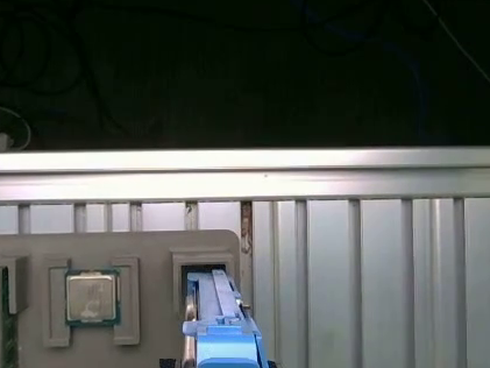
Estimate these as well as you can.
> Estimate the width of the square processor: is it below 1.5 cm?
a. Yes
b. No
b. No
> Vertically in the frame, which direction is the square processor from the grey parts tray at (19, 366): down or up?
a. up
b. down
a. up
